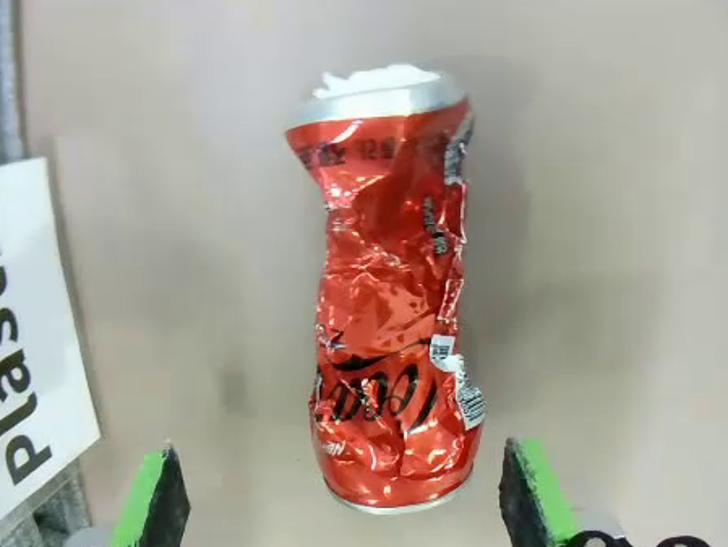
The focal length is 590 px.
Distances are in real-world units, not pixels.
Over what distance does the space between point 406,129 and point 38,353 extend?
5.49 inches

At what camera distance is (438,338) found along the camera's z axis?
16.6cm

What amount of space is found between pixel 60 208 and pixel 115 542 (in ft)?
0.42

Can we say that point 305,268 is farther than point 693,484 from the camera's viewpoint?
No

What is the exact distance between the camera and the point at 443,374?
0.551 ft

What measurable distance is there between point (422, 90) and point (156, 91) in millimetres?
93

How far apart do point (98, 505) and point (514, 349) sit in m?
0.19

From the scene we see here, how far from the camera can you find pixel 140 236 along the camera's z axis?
0.19 meters

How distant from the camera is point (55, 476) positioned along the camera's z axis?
0.651ft

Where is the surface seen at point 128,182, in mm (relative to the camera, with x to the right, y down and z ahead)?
(-79, -31, 187)

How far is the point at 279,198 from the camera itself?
189mm

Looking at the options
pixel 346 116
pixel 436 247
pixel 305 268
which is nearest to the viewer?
pixel 346 116

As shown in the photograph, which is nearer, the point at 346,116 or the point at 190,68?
the point at 346,116

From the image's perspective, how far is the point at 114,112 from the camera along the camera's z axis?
180 millimetres

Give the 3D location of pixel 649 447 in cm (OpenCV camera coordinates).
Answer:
(12.1, 7.1, 22.0)

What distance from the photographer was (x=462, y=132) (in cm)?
15.5

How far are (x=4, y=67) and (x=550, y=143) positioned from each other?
7.33 inches

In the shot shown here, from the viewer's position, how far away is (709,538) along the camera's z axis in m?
0.24

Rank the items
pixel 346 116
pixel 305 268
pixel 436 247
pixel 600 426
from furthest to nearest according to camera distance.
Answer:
1. pixel 600 426
2. pixel 305 268
3. pixel 436 247
4. pixel 346 116

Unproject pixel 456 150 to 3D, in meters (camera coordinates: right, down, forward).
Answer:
(0.025, -0.033, 0.155)

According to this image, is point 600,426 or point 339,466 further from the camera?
point 600,426

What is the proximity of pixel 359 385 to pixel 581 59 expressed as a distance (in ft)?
0.41

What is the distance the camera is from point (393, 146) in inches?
5.31
